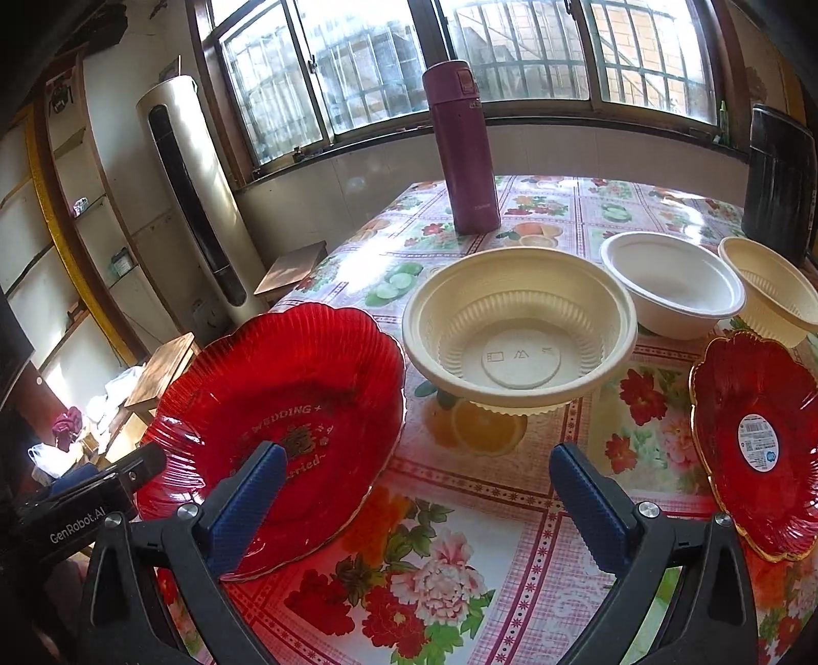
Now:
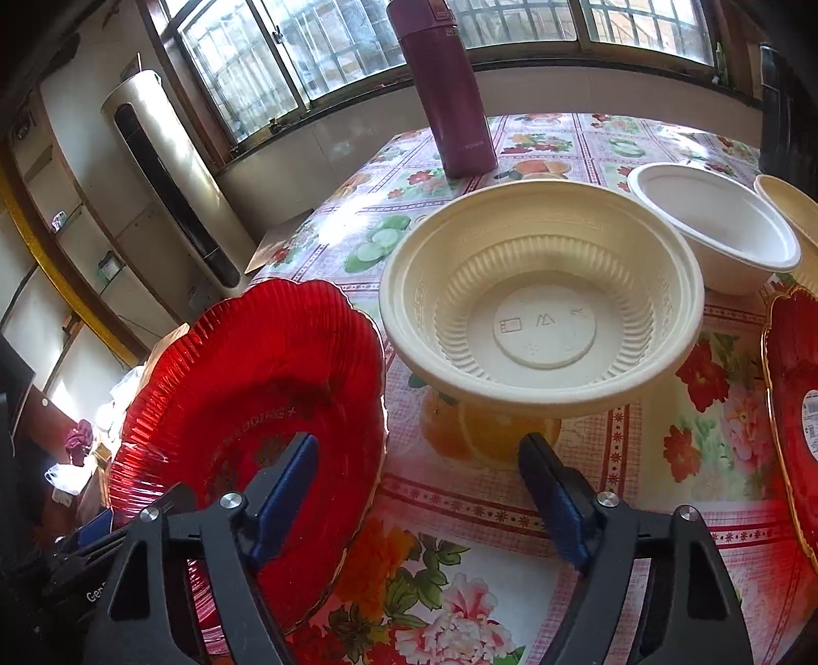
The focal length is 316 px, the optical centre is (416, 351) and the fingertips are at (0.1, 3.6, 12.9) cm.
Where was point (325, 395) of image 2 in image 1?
[350, 397]
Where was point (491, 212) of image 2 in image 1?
[489, 270]
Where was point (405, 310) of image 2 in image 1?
[420, 338]
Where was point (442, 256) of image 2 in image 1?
[448, 301]
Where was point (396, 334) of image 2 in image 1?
[415, 350]
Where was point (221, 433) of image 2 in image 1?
[250, 421]
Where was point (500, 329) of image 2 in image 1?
[487, 359]
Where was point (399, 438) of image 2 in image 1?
[404, 432]
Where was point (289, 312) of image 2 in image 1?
[323, 330]
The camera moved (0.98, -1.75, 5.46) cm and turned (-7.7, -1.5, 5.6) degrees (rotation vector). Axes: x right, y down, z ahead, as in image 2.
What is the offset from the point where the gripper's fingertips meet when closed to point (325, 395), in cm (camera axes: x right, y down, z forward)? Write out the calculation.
Same point in image 1: (350, 397)
Lens distortion: small
Corrected for the turn = (350, 397) rotated by (7.7, 1.5, -5.6) degrees = (362, 360)
Parallax in x = 362 − 325 = 37 px
Pixels from centre = 362 − 416 = -54 px
Depth = (focal length × move right − pixels from centre × move ahead) ÷ parallax = (316 × 0.98 − (-54) × 5.46) ÷ 37 = (309.68 − (-294.84)) ÷ 37 = 604.52 ÷ 37 = 16.3 cm
Right of the camera ≈ -4.9 cm
Down from the camera ≈ 2.3 cm
From the fingertips = (right, down, depth) − fingertips = (-4.9, 2.3, 16.3) − (0.1, 3.6, 12.9) = (-5.0, -1.3, 3.4) cm
Would closing now pinch that exact spot? no
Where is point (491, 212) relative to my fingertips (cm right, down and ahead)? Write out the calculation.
Same point in image 1: (489, 270)
Lens distortion: small
Corrected for the turn = (489, 270) rotated by (7.7, 1.5, -5.6) degrees = (491, 215)
Parallax in y = 215 − 212 = 3 px, too small to triangulate
Depth by eye ≈ 18.3 cm
Right of the camera ≈ 4.8 cm
Down from the camera ≈ -8.9 cm
From the fingertips = (right, down, depth) − fingertips = (4.8, -8.9, 18.3) − (0.1, 3.6, 12.9) = (4.7, -12.5, 5.4) cm
Would closing now pinch that exact spot? no
